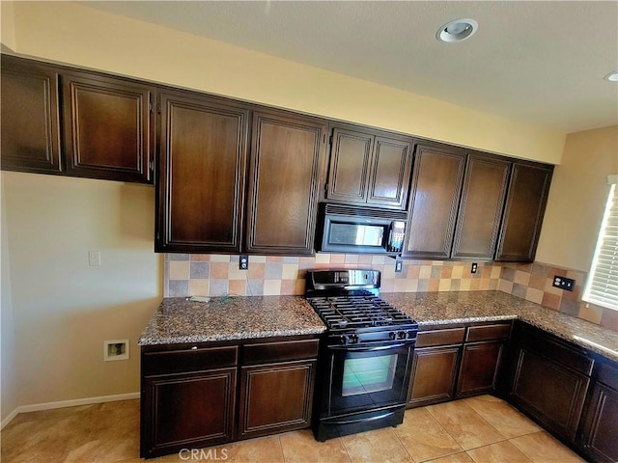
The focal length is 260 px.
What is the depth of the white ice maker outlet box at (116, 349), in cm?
205.3
